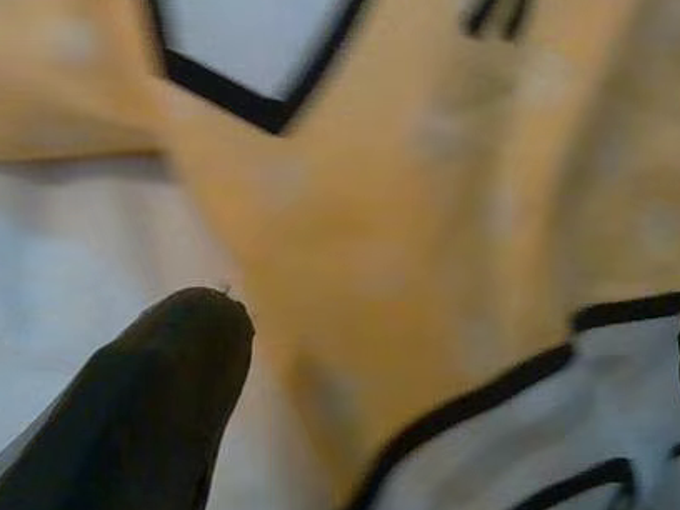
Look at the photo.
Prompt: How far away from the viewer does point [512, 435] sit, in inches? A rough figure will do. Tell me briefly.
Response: Close to 5 in.

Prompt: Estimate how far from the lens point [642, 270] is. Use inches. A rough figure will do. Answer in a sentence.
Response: The depth is 6 in.

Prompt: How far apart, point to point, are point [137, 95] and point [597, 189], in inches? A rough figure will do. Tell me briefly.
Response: About 4 in, straight-line.

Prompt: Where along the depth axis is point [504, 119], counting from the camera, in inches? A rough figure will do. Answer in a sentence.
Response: It's 5 in away.

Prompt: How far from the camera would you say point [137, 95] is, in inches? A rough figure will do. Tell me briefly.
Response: Looks like 5 in.

